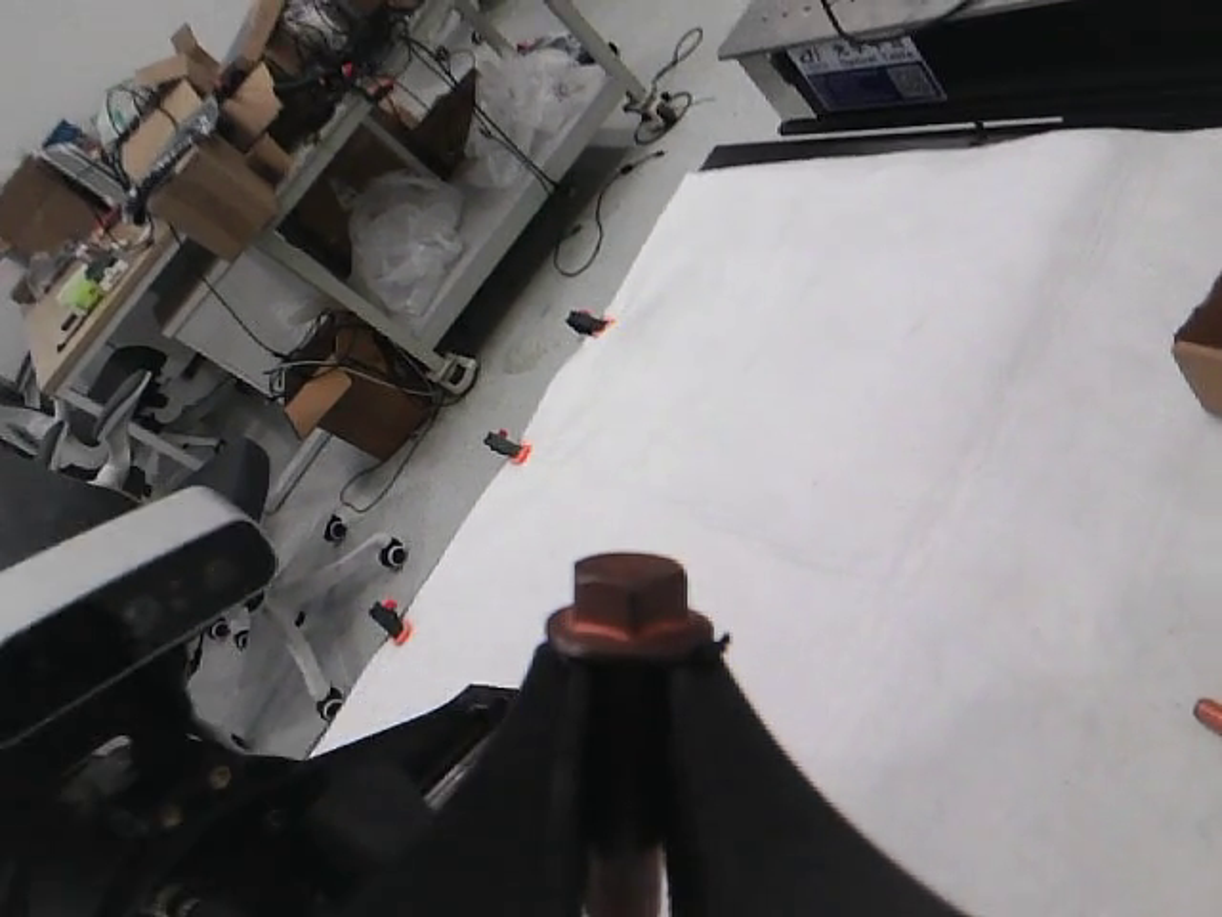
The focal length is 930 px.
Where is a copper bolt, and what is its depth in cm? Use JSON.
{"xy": [631, 612], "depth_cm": 10.2}
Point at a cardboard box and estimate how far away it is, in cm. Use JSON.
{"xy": [371, 415], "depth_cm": 231.0}
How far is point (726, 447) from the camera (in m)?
0.60
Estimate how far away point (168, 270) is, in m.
2.54
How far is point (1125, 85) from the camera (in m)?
0.56
